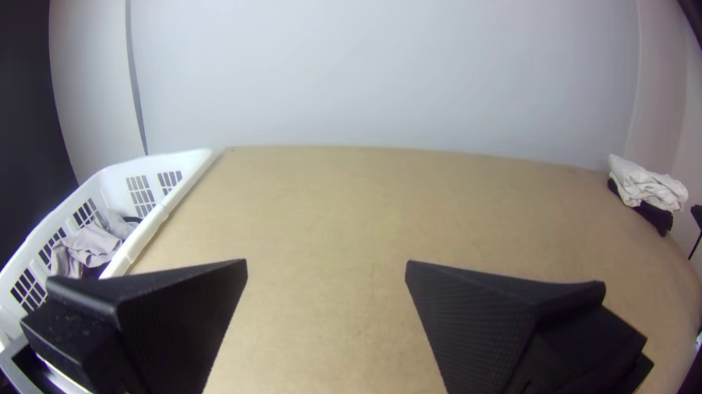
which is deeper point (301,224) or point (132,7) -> point (132,7)
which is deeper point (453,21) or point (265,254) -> point (453,21)
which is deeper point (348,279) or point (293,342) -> point (348,279)
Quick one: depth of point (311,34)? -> 55 cm
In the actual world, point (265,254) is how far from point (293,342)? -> 12 cm
